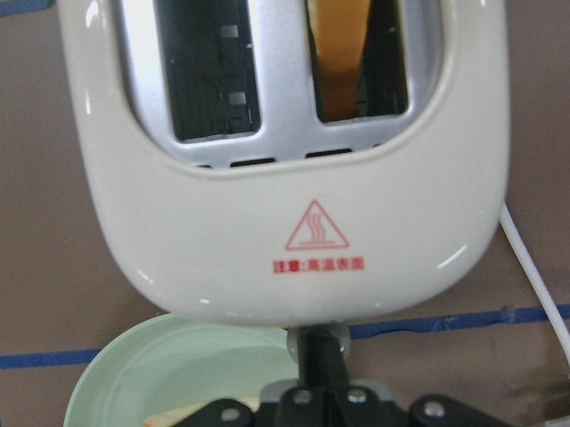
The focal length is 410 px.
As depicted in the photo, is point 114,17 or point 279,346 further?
point 279,346

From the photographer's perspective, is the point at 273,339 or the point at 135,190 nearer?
the point at 135,190

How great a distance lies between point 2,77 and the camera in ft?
0.914

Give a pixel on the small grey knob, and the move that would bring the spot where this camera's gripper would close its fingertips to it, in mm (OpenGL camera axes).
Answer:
(344,342), offset (10, 9, -1)

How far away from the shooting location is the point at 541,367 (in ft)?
0.879

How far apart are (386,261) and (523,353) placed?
0.214m

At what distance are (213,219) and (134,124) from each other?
0.035 m

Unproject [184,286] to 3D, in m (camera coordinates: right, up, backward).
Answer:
(-0.031, -0.022, -0.121)

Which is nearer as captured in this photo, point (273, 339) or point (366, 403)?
point (366, 403)

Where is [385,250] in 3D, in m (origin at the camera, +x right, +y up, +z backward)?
(0.026, -0.011, -0.114)

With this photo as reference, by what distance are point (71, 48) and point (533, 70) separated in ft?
0.849

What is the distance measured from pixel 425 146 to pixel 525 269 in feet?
0.643

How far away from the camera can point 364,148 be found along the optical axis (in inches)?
4.62

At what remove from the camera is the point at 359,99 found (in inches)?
5.42

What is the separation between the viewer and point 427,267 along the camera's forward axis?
0.115 m

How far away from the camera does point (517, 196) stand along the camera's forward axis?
0.859 feet

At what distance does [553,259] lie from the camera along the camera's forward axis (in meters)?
0.263

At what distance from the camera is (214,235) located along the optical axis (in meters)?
0.117
